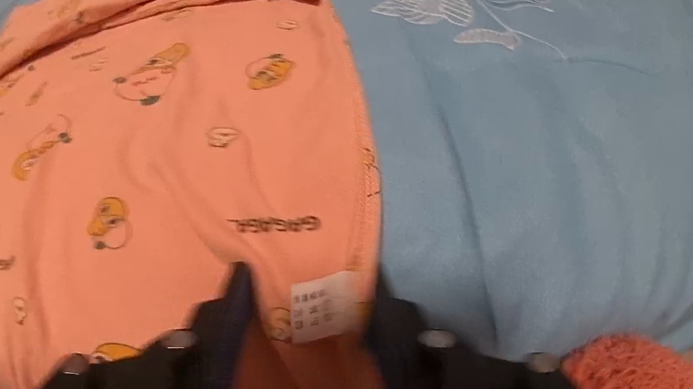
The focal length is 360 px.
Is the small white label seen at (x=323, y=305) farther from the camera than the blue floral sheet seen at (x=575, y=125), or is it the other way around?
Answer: The blue floral sheet
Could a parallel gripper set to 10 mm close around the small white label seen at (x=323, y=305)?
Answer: No
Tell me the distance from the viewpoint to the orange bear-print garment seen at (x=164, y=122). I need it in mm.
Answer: Approximately 161 mm
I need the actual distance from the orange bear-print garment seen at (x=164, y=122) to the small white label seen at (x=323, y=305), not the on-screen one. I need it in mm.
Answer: Approximately 113 mm
